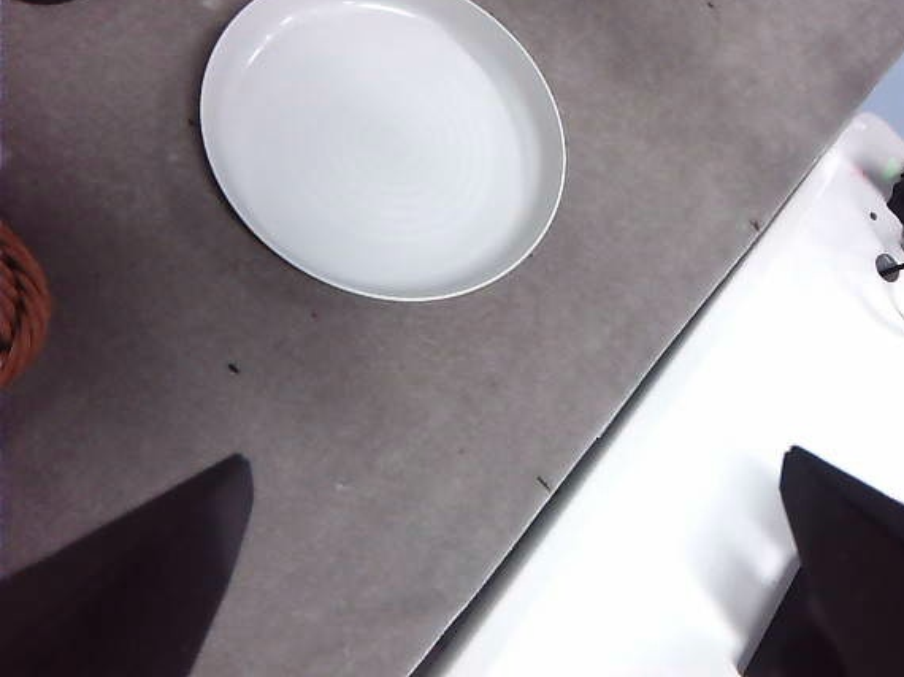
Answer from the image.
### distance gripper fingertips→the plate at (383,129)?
roughly 294 millimetres

